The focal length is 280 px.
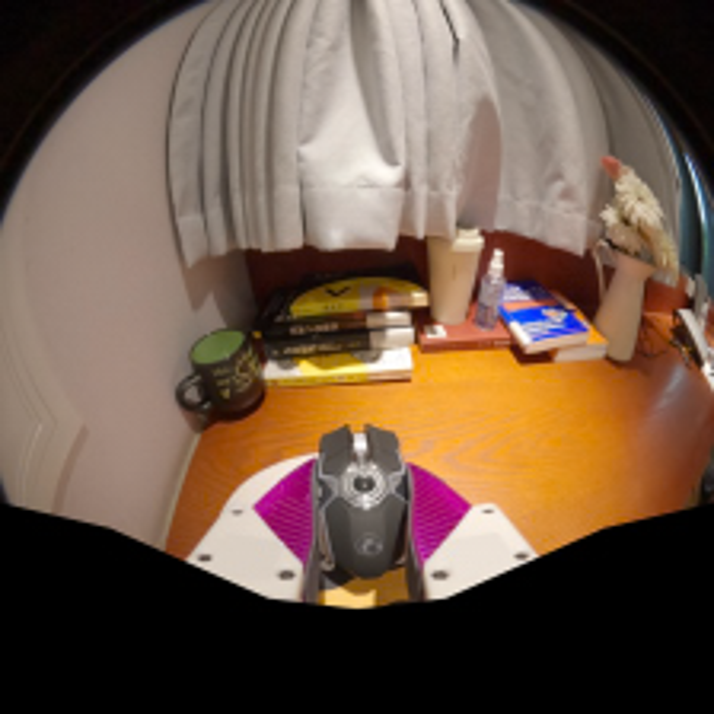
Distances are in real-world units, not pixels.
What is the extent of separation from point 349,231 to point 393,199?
58 millimetres

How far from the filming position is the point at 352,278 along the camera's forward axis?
476mm

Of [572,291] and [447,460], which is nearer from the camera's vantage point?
[447,460]

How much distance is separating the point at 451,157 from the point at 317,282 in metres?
0.312

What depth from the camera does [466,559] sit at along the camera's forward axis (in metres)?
0.065

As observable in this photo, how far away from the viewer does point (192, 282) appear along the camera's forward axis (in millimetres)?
332

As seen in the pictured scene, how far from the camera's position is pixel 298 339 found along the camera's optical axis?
1.322ft

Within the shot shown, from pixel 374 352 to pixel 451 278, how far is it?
0.166m

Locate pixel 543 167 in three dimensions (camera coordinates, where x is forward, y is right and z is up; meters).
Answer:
(0.304, 0.319, 0.324)

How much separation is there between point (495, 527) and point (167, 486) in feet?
1.095

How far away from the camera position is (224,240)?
1.101 feet

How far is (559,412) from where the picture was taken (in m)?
0.308

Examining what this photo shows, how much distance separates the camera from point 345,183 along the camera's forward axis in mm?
244

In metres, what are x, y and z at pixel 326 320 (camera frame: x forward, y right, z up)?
(0.406, -0.045, 0.052)

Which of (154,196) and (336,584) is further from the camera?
(154,196)

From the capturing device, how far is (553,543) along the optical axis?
0.173m

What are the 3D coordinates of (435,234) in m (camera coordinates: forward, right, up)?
(0.326, 0.100, 0.157)

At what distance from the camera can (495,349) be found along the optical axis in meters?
0.434

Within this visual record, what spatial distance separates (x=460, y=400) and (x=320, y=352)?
0.688 feet

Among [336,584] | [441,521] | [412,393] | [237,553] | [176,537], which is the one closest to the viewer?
[237,553]

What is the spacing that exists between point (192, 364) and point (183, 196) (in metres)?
0.222

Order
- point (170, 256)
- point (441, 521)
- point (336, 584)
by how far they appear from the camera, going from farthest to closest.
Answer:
point (170, 256) → point (336, 584) → point (441, 521)

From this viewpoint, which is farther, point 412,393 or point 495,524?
point 412,393
